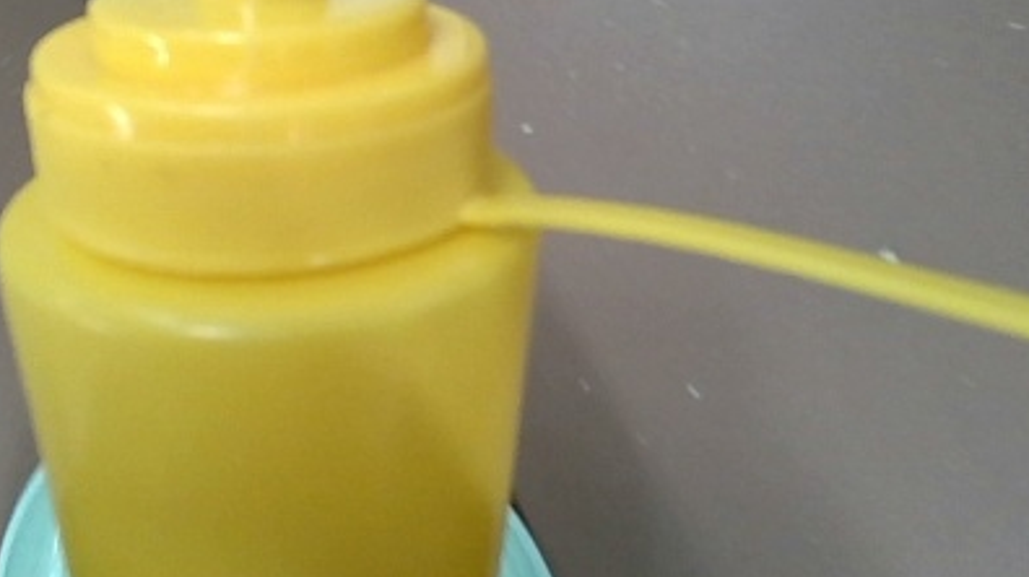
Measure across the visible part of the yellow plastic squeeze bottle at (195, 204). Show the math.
Actual size ≈ 3.9 cm
Endpoints: (11, 204), (463, 204)
Size in pixels = 463 − 11 = 452 px
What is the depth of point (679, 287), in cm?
30.6
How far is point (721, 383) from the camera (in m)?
0.304
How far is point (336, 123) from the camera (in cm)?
7.4
